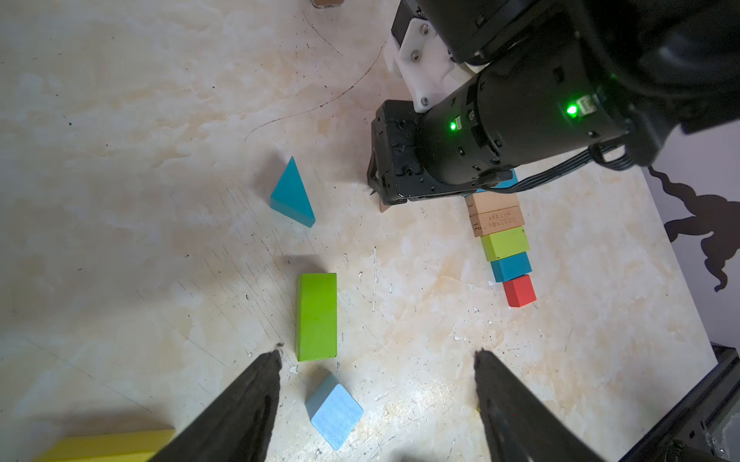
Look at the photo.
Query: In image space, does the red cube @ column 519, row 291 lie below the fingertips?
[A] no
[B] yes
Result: [A] no
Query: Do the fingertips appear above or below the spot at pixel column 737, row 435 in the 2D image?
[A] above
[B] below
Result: [A] above
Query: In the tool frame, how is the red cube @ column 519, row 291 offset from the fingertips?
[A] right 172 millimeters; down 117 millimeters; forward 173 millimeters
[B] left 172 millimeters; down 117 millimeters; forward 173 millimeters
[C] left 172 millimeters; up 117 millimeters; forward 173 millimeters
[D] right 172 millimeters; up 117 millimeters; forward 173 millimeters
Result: [A] right 172 millimeters; down 117 millimeters; forward 173 millimeters
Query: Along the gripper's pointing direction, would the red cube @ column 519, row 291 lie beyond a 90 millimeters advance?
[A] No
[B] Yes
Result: [B] Yes
